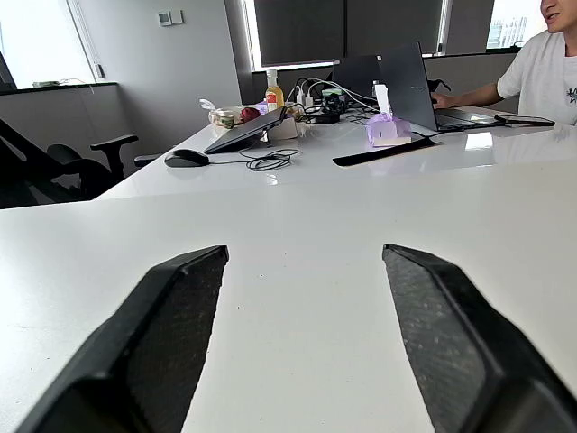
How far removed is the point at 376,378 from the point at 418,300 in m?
0.147

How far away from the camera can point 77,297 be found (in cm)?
28.8

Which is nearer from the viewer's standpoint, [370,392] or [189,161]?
[370,392]

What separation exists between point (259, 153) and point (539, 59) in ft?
3.311

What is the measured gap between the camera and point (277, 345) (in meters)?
0.221

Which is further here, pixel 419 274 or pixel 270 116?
pixel 270 116

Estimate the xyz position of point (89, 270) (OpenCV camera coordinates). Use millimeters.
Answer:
(-253, 44, 334)

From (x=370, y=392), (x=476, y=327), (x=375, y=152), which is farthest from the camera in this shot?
(x=375, y=152)

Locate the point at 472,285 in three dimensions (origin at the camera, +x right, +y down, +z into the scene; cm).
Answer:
(4.1, 1.2, 6.4)

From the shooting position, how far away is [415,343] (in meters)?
0.074

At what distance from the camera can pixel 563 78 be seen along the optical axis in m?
0.862

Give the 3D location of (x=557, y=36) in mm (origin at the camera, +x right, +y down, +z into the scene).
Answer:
(860, -653, 870)

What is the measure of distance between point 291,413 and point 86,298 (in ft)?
0.815

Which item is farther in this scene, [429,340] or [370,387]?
[370,387]

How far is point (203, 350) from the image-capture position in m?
0.079

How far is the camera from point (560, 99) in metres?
0.874

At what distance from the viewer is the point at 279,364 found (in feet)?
0.673

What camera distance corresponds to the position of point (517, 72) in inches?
39.18

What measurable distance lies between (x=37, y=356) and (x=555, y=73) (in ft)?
4.580

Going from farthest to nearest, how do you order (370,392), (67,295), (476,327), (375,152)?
(375,152), (67,295), (370,392), (476,327)

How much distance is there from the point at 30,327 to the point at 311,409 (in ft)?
0.880

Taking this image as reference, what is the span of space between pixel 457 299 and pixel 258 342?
19.3 centimetres

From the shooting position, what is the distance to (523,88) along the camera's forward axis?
976 millimetres
